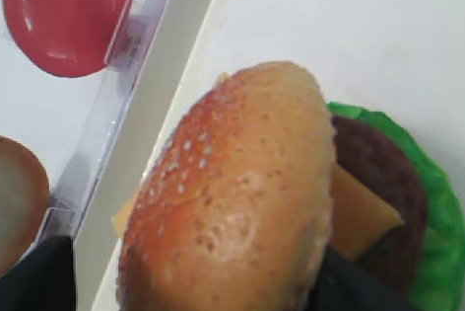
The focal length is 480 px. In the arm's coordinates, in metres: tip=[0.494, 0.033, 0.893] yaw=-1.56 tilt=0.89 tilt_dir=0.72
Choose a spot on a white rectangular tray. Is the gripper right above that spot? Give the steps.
White rectangular tray: pixel (391, 25)
Where the gripper would land: (181, 265)
Error right in the picture ≈ 0.032 m
Error up in the picture ≈ 0.106 m
Picture right, in the arm's axes = (cos(yaw), sin(yaw)) = (cos(-1.56), sin(-1.56)) = (0.011, -1.000)
Picture up, in the arm's axes = (-sin(yaw), cos(yaw)) = (1.000, 0.011)
Move = error right × picture right + error up × picture up = 0.032 × (0.011, -1.000) + 0.106 × (1.000, 0.011) = (0.106, -0.031) m
Goal = tip + move = (0.494, 0.033) + (0.106, -0.031) = (0.600, 0.002) m
Distance to move = √(0.106² + (-0.031)²) = 0.110 m
Lined up (within 0.02 m)? 0.110 ≥ 0.02, so no
